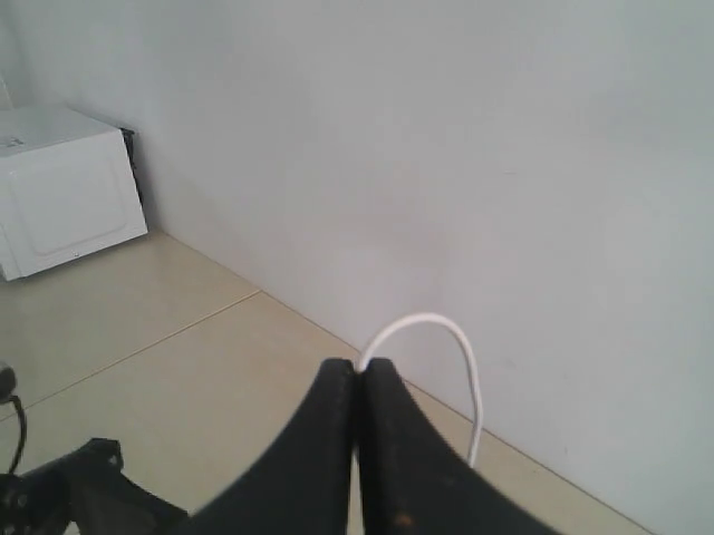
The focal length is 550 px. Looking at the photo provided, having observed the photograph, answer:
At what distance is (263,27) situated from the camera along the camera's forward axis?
743 millimetres

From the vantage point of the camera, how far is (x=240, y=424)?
75.1 centimetres

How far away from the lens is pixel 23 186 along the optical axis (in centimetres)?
108.2

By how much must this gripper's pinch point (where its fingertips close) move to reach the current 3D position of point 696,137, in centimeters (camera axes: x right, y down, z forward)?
(25.6, -11.3, 29.4)

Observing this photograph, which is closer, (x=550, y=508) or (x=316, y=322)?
(x=550, y=508)

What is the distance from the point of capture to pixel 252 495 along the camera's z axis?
0.07m

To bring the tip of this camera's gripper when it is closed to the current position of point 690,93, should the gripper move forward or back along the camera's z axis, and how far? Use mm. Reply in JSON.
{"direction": "forward", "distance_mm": 287}

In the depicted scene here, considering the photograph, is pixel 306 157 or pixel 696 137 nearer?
pixel 696 137

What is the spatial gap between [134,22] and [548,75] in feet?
2.68

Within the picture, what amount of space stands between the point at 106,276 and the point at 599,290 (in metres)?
0.96

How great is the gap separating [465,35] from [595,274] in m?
0.26

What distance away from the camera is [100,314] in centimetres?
100.9

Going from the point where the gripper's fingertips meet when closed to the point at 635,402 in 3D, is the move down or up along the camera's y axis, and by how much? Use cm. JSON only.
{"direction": "down", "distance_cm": 12.1}

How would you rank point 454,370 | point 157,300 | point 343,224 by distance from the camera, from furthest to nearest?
1. point 157,300
2. point 343,224
3. point 454,370

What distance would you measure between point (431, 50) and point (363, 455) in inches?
20.57

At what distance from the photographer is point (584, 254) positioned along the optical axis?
52.0cm

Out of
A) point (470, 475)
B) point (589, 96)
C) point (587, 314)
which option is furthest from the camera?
point (587, 314)

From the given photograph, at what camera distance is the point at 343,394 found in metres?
0.10

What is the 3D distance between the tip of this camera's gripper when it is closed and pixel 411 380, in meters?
0.70

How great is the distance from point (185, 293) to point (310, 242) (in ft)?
1.10

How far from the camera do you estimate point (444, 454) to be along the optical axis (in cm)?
8.0

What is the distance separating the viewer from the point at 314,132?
0.75m

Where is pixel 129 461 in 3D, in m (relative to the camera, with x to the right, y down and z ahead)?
(-0.287, 0.276, 0.707)

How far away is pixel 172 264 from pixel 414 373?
0.61m

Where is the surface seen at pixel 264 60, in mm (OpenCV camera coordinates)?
(-125, -257, 768)

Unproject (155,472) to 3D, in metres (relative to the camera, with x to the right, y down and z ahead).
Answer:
(-0.248, 0.282, 0.691)

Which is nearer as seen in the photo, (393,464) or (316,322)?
(393,464)
